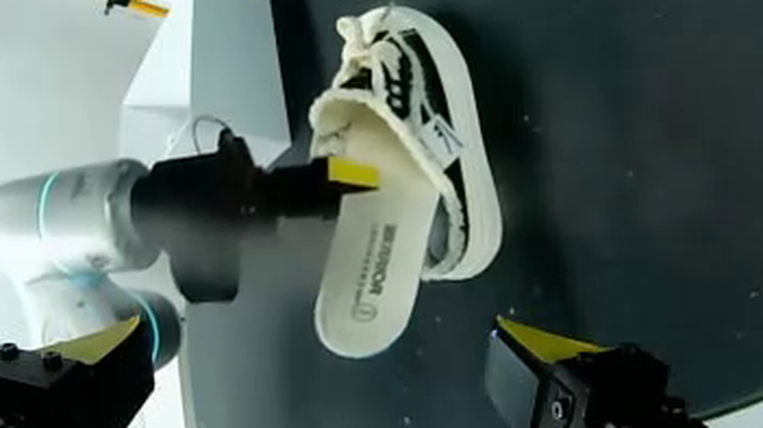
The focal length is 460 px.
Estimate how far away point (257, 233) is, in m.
0.350
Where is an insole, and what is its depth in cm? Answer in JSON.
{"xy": [366, 303], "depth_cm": 28.7}
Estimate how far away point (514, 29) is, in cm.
34.2
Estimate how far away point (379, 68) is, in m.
0.348
